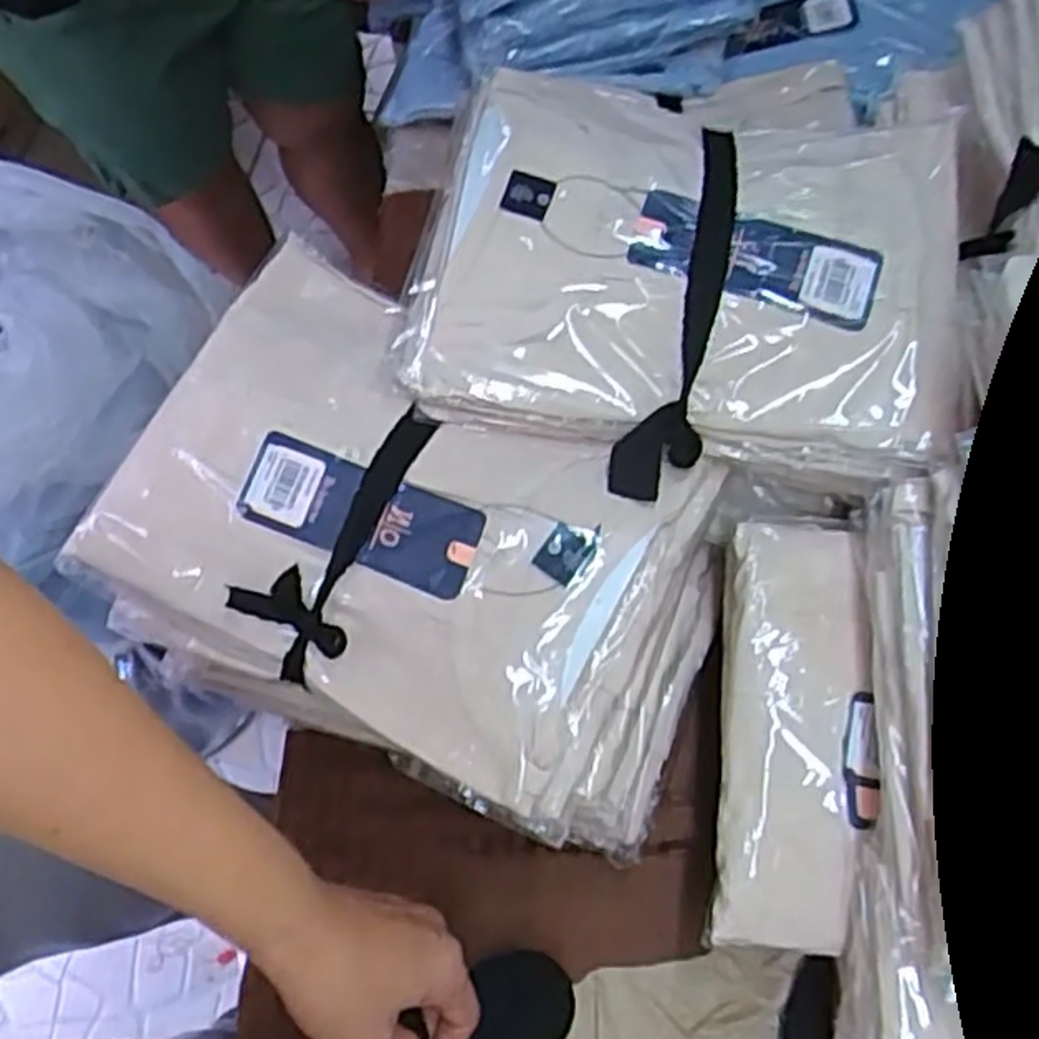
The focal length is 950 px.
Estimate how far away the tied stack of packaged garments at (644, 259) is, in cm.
49.2
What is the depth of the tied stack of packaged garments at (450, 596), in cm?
51.7
